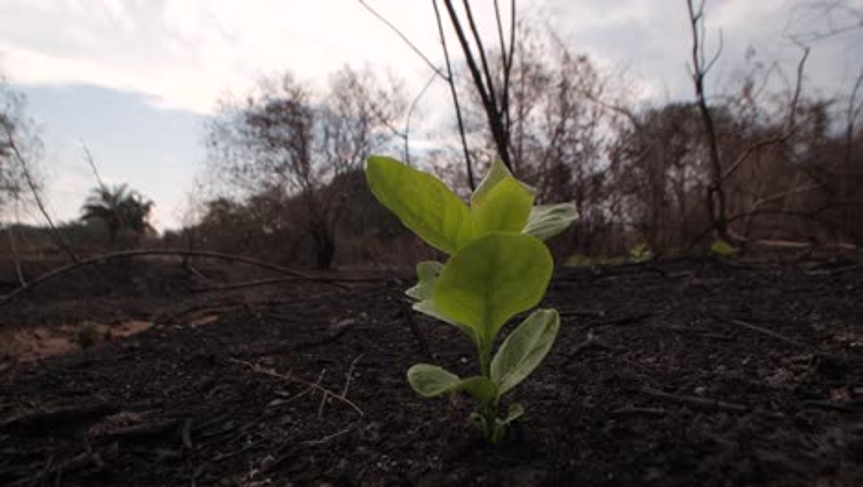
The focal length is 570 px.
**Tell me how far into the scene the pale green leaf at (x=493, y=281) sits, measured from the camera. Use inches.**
11.9

